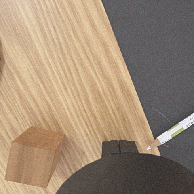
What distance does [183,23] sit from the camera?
123 millimetres

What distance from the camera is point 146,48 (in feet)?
0.419

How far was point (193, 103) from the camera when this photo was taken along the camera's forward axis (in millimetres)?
135

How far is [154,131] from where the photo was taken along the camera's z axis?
0.462 ft

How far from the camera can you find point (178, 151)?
14.4 cm

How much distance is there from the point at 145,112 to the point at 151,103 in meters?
0.010

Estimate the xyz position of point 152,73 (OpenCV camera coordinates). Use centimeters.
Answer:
(4.9, -2.0, 13.1)

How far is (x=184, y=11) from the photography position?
121mm

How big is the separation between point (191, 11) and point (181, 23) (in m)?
0.012

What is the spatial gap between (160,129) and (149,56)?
0.068 m

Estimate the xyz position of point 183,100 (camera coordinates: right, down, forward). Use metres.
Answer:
(0.080, 0.003, 0.135)

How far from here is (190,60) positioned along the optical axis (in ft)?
0.421

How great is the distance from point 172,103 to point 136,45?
0.203 ft

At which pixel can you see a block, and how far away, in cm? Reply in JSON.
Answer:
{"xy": [34, 157], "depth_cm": 11.3}

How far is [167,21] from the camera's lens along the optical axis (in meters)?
0.123
